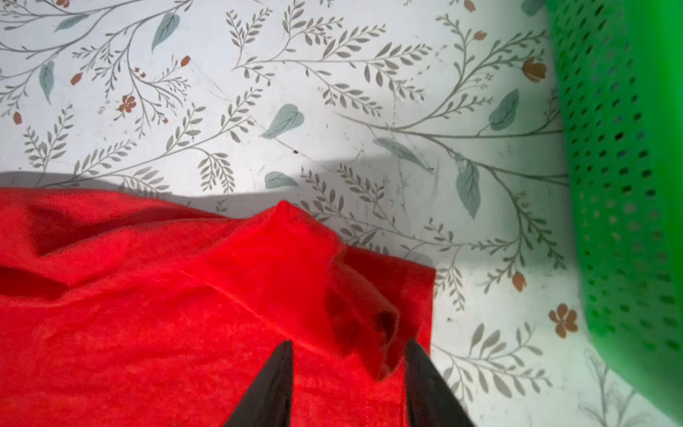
The green perforated basket is less than 2 inches from camera, true? -> No.
Tell which is farther away: the spot at [42, 114] or the spot at [389, 190]. -> spot at [42, 114]
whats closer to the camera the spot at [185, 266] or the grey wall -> Not in this picture.
which is deeper the spot at [657, 169] or the spot at [568, 57] -> spot at [568, 57]
